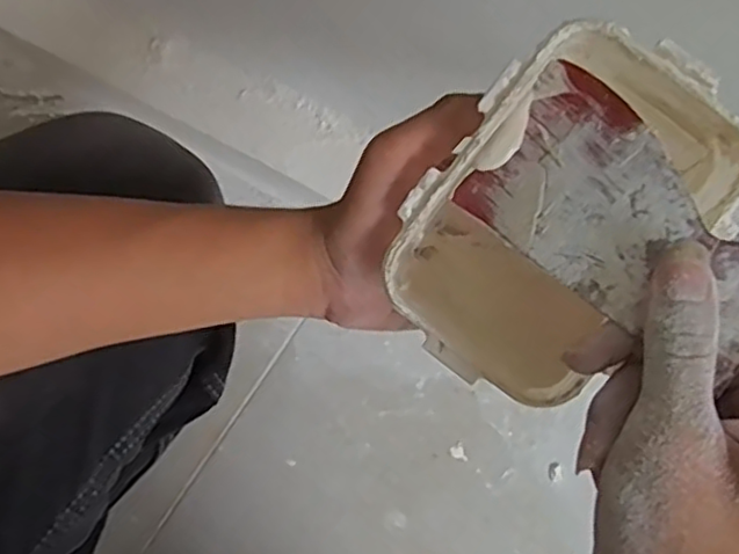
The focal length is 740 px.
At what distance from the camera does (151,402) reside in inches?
15.61

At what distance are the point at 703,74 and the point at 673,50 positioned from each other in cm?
1.4

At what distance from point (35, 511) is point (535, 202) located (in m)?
0.280

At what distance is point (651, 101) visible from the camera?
0.310 metres

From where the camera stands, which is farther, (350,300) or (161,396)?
(161,396)

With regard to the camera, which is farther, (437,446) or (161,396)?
(437,446)

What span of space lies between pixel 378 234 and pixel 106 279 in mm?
117

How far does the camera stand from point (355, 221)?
1.021ft

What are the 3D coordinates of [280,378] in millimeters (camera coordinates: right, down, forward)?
(-88, 102, 748)

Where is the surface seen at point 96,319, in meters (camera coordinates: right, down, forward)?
(-0.118, 0.018, 0.331)

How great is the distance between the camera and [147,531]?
71.3 cm

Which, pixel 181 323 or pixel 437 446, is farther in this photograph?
pixel 437 446

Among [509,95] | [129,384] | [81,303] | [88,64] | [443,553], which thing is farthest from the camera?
[88,64]

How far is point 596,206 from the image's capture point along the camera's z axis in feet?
0.869

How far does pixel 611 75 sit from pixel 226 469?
1.814ft

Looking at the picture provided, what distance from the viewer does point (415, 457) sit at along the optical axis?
71.4cm

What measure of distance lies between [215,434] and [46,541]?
0.363 meters

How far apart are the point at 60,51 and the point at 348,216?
690 mm

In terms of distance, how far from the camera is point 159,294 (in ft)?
1.079

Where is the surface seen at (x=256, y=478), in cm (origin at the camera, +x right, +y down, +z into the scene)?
(-10.7, 19.4, 72.1)

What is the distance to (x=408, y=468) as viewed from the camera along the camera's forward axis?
28.01 inches

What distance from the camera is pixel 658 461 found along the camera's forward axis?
0.211 meters

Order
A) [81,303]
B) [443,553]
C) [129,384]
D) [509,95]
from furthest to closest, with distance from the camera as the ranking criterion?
[443,553] → [129,384] → [81,303] → [509,95]
